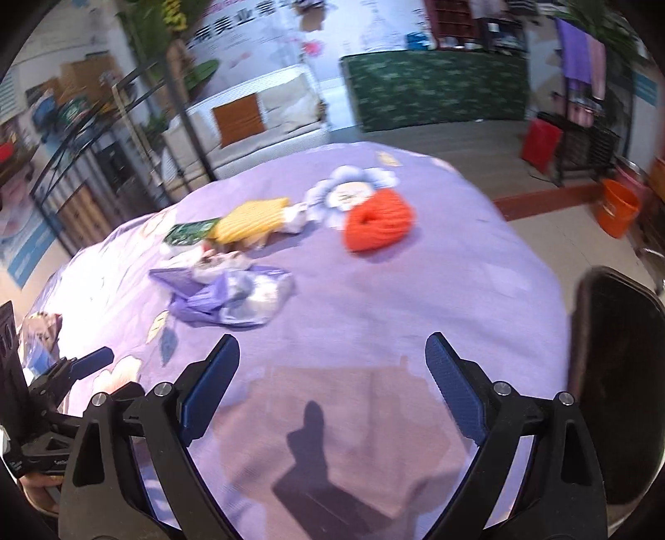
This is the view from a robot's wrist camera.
Prompt: Which object, the spot at pixel x=446, y=452 or the spot at pixel x=466, y=248, has more distance to the camera?
Response: the spot at pixel x=466, y=248

Prompt: How far does the camera sit from the spot at pixel x=288, y=299?
Response: 24.6 centimetres

Prompt: Say the depth of the spot at pixel x=253, y=136.
Response: 150.4 centimetres

Prompt: Can you estimate how far the spot at pixel x=466, y=248 is from the spot at pixel x=273, y=87?
Response: 183.7 centimetres

Prompt: Find the distance between the spot at pixel x=273, y=87 and the camera.
Response: 143.9 centimetres

Prompt: Please identify which of the spot at pixel x=354, y=139 and the spot at pixel x=392, y=390 is nearest the camera.
Response: the spot at pixel x=392, y=390

